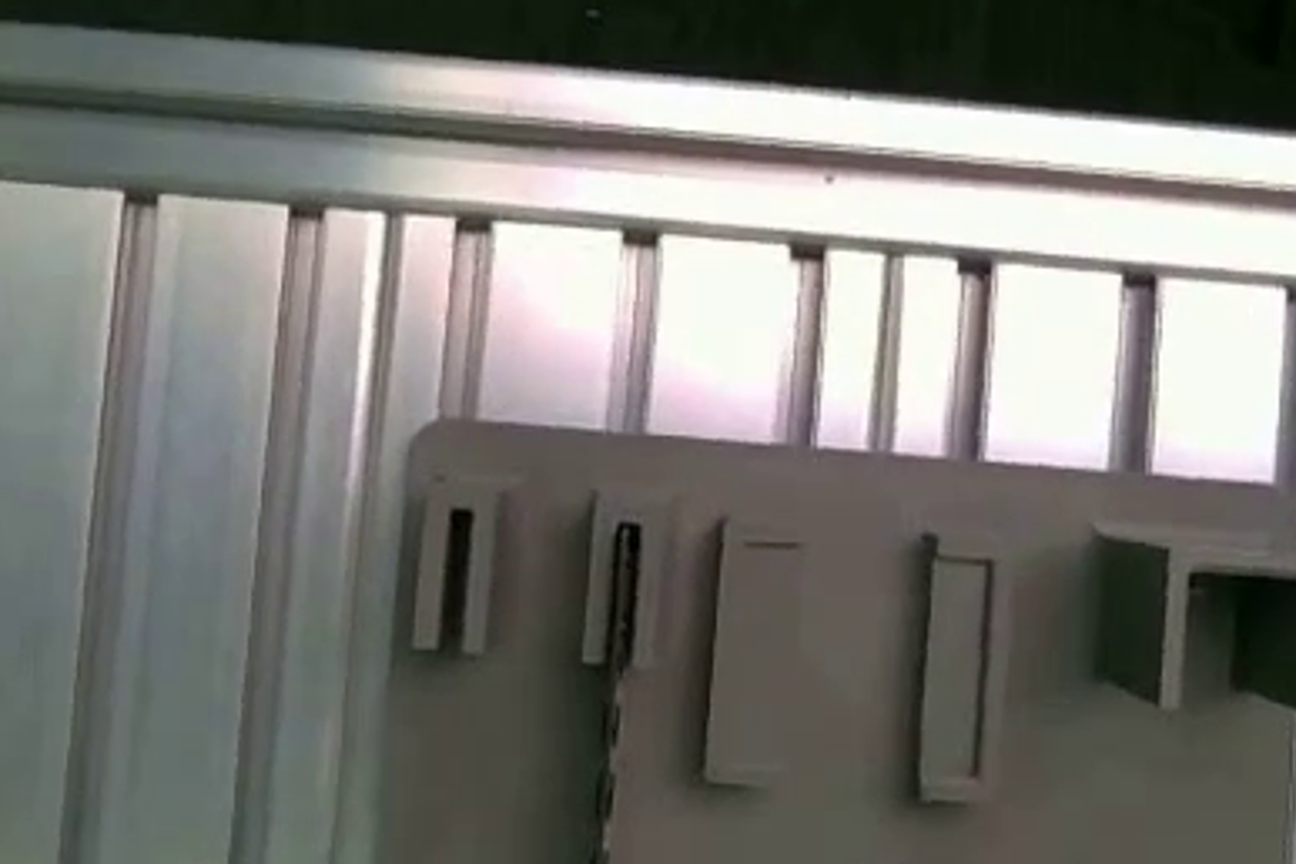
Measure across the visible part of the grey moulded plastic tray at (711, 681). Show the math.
Physical span: about 20.8 cm
Edges: (385, 787), (1287, 856)
Span in pixels = sqrt((1287 - 385)^2 + (856 - 787)^2) = 905 px
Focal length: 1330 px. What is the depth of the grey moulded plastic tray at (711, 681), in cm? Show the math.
Depth = focal length * physical span / span in pixels = 1330 * 20.8 / 905 = 30.6 cm
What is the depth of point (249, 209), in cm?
31.1
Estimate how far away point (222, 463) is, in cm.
30.8
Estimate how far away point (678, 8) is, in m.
1.122
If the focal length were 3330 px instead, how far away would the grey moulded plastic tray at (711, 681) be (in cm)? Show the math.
Depth = focal length * physical span / span in pixels = 3330 * 20.8 / 905 = 76.5 cm
